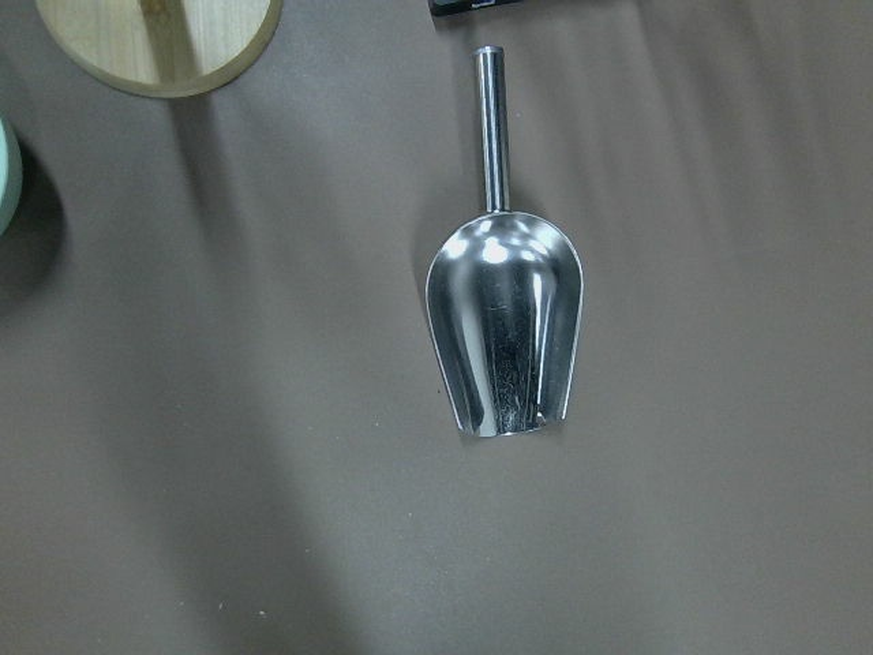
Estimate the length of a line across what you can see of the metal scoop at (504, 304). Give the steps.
Physical span ≈ 21.9 cm
Edges: (504, 78), (504, 434)
Span in the image = 434 − 78 = 356 px
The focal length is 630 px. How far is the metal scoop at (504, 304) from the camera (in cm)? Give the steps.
Distance = focal length × physical span / span in the image = 630 × 21.9 / 356 = 38.8 cm
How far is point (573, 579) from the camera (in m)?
0.430
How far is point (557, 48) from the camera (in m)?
0.421
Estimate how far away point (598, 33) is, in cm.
42.4
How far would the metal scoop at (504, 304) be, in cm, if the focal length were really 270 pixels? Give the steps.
Distance = focal length × physical span / span in the image = 270 × 21.9 / 356 = 16.6 cm
